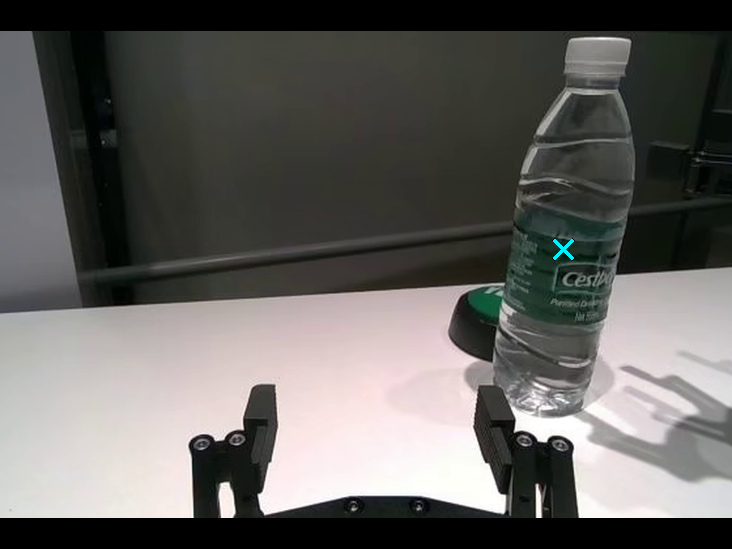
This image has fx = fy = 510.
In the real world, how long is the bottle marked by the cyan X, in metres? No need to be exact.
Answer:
0.21 m.
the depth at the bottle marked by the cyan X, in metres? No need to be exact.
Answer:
0.28 m.
